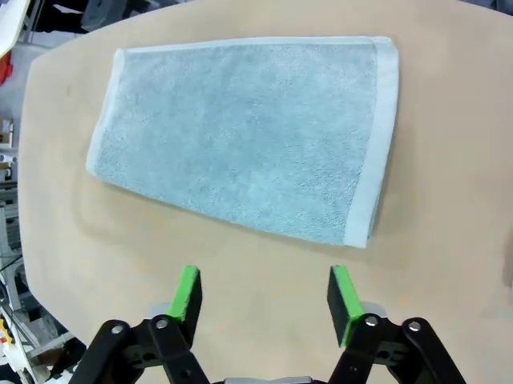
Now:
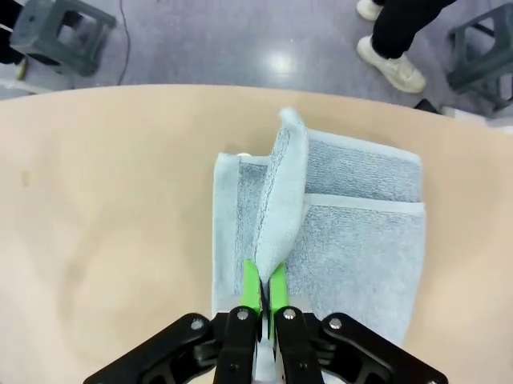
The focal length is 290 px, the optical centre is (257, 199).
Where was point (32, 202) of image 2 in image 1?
[70, 106]
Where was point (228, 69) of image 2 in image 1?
hidden
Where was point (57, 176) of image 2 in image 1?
[87, 82]
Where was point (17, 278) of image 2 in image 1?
[52, 169]
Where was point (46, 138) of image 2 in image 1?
[84, 60]
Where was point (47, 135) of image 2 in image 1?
[85, 58]
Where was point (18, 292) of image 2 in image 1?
[51, 182]
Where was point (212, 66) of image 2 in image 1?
hidden
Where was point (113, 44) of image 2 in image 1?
hidden
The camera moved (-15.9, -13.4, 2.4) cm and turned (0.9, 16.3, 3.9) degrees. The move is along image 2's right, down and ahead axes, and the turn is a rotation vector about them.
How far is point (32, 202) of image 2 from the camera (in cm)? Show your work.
Match in image 1: (70, 106)
Lens distortion: too large to triangulate
Depth ≈ 27.8 cm
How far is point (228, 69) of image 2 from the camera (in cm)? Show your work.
Match in image 1: hidden, so can't triangulate
Depth ≈ 108.7 cm
